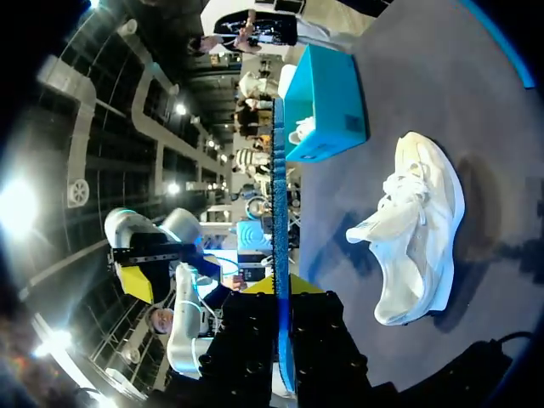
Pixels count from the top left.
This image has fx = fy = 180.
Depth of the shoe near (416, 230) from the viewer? 15.9 cm
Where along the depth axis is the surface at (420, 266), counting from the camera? 15.1 cm
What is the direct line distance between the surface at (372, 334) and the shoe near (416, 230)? 34.4 cm
